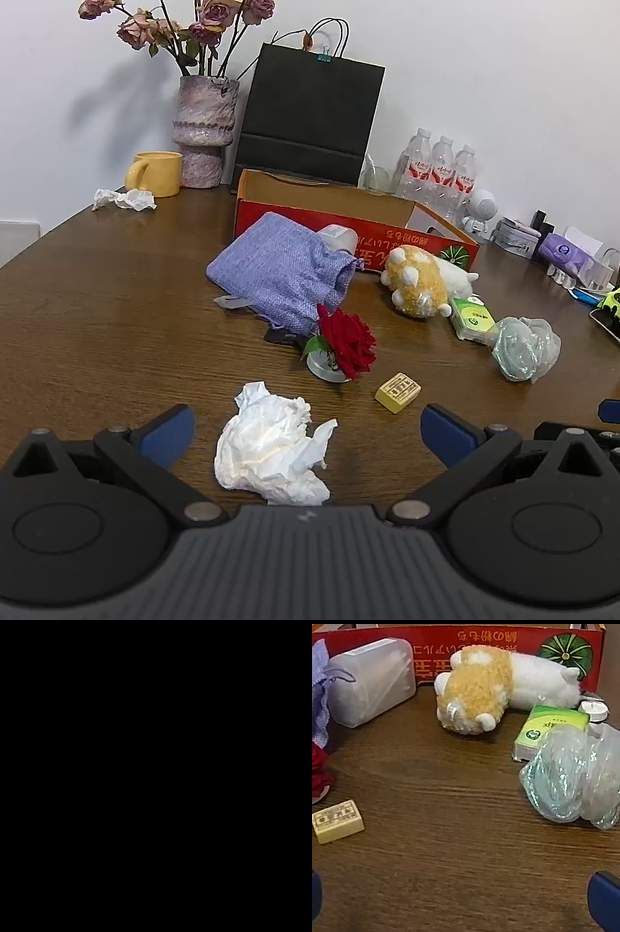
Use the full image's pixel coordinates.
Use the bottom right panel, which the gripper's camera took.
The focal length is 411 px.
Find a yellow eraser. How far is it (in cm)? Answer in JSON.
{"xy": [337, 820], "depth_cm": 25.2}
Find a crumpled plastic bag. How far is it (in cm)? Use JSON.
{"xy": [581, 778], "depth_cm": 22.3}
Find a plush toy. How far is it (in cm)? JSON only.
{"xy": [488, 687], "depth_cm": 32.1}
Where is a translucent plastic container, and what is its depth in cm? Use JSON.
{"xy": [372, 685], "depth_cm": 35.9}
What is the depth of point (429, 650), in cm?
40.4
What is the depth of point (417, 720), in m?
0.376
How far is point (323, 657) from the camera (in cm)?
34.5
